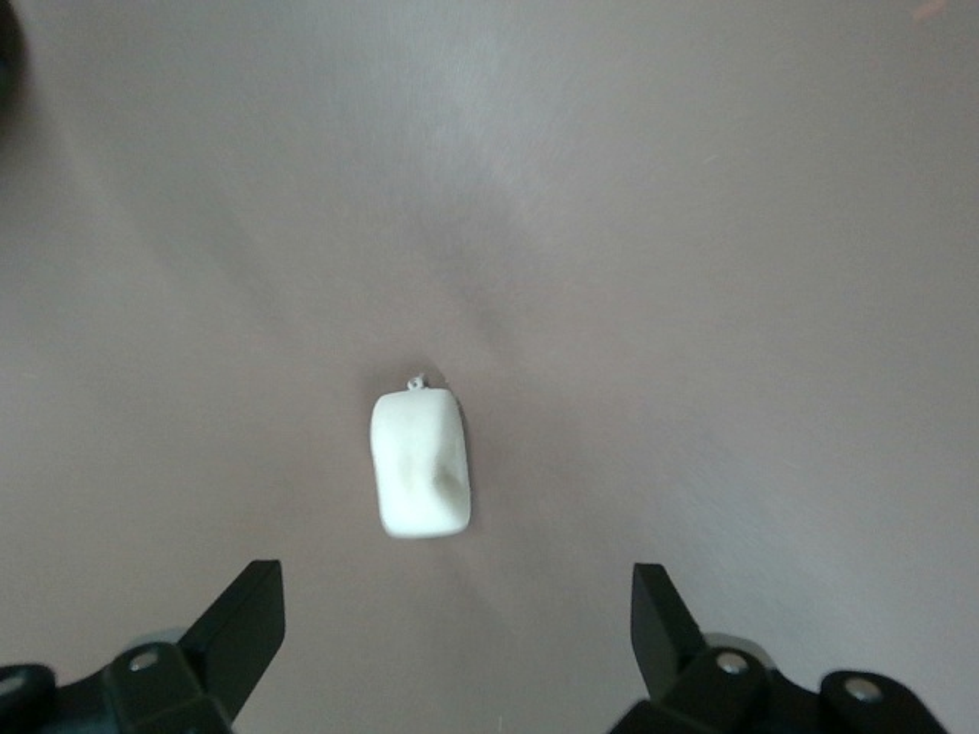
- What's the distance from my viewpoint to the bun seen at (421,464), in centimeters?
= 24.5
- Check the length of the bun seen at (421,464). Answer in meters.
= 0.071
